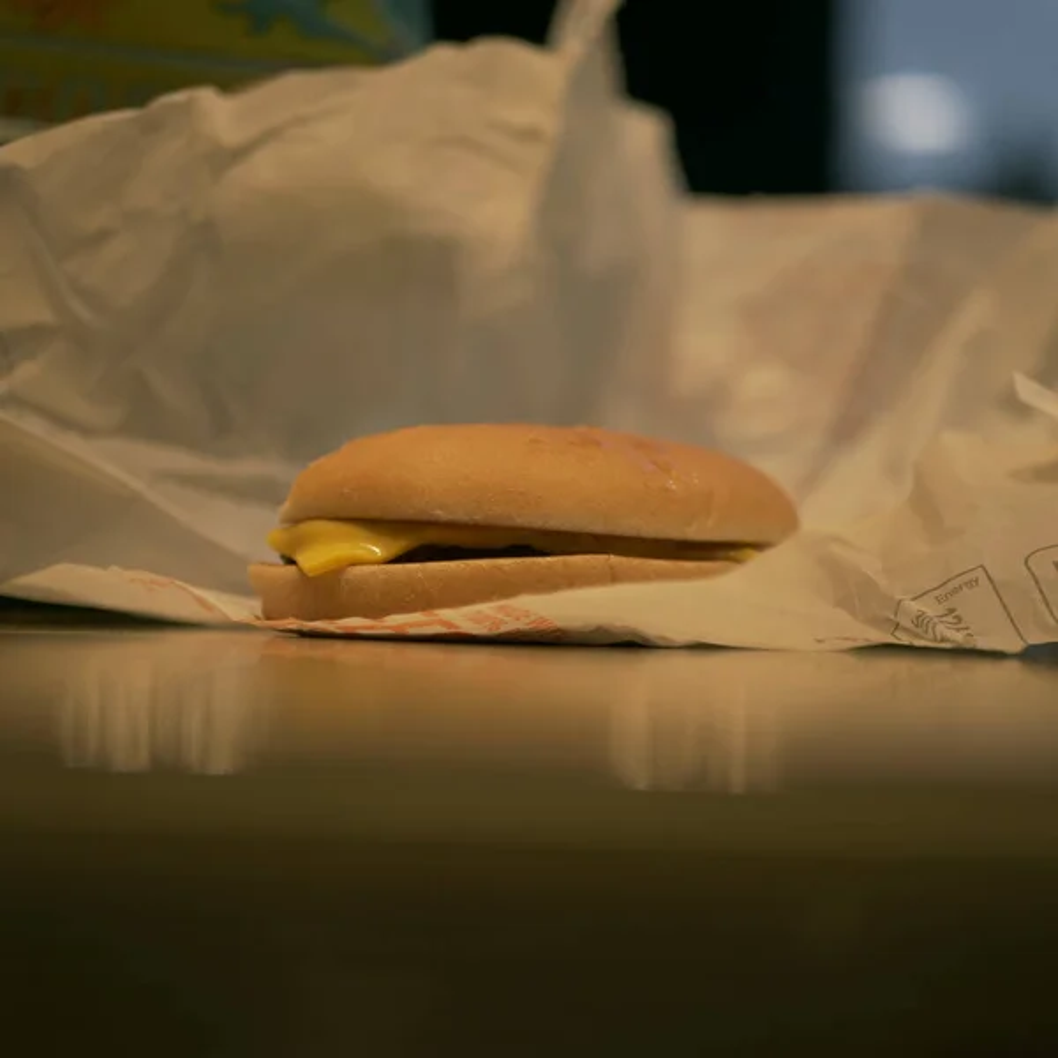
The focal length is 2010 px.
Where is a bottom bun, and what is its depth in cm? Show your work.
Position in the image: (448, 584)
Edges: (261, 598), (734, 563)
Size in the image = √((734 - 261)² + (598 - 563)²) = 474 px
Real size ≈ 9.0 cm
Depth = focal length × real size / size in the image = 2010 × 9.0 / 474 = 38.2 cm
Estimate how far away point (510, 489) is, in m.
0.384
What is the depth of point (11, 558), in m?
0.415
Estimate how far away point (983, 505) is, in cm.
34.6
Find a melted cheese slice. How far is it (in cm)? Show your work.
Position in the image: (406, 536)
Edges: (268, 540), (755, 551)
Size in the image = √((755 - 268)² + (551 - 540)²) = 487 px
Real size ≈ 9.5 cm
Depth = focal length × real size / size in the image = 2010 × 9.5 / 487 = 39.2 cm
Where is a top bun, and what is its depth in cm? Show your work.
Position in the image: (545, 484)
Edges: (302, 473), (792, 505)
Size in the image = √((792 - 302)² + (505 - 473)²) = 491 px
Real size ≈ 9.6 cm
Depth = focal length × real size / size in the image = 2010 × 9.6 / 491 = 39.3 cm
